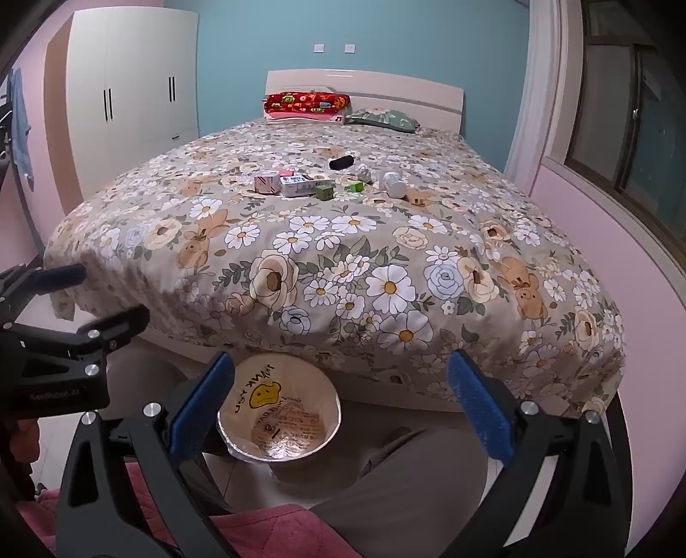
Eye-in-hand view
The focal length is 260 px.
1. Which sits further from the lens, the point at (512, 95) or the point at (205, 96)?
the point at (205, 96)
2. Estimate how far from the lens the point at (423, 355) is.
1.3 feet
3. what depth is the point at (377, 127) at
5.6 feet
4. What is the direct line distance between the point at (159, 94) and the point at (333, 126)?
5.8 feet
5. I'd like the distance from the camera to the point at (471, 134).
6.2 feet
